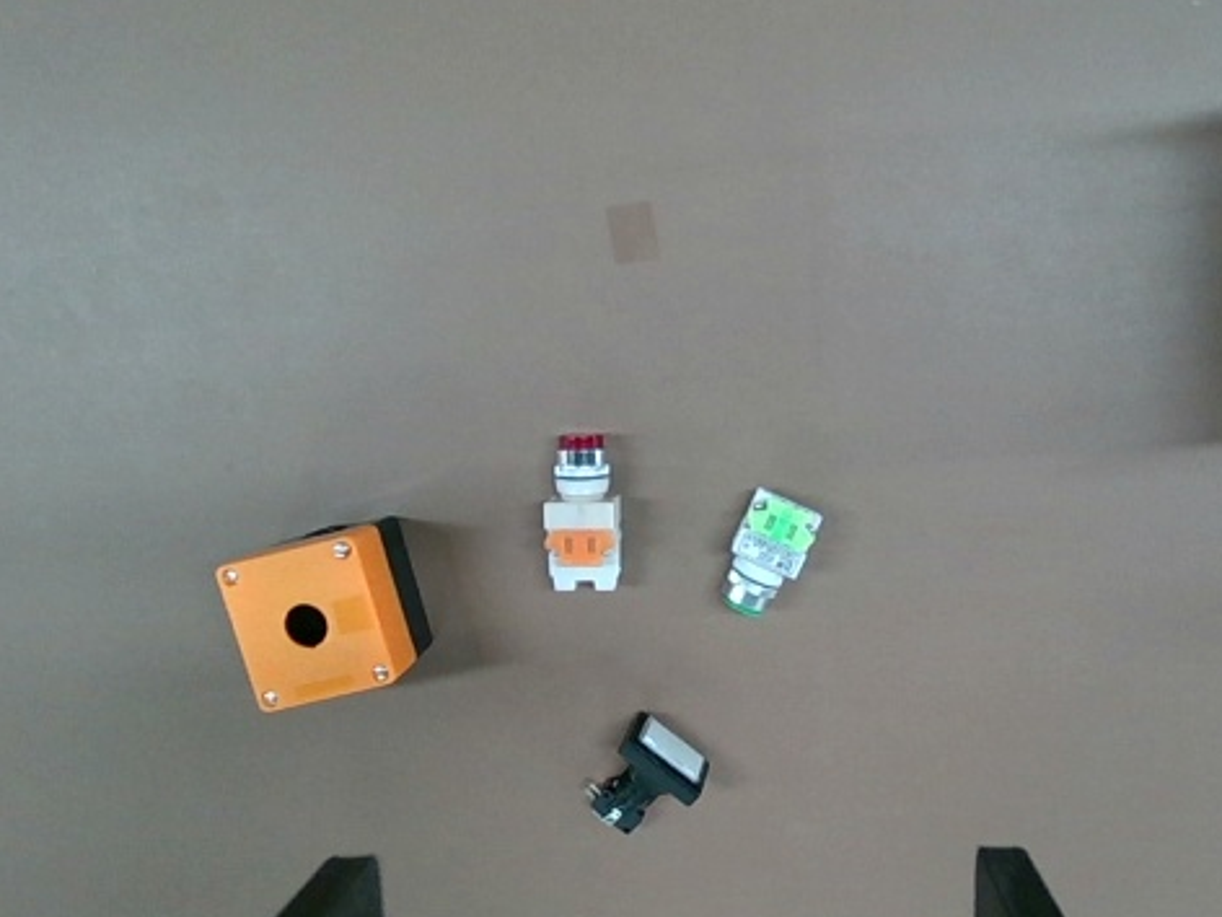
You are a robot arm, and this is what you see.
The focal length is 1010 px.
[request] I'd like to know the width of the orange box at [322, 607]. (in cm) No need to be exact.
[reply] Roughly 9 cm
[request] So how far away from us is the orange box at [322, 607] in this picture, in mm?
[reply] Roughly 491 mm
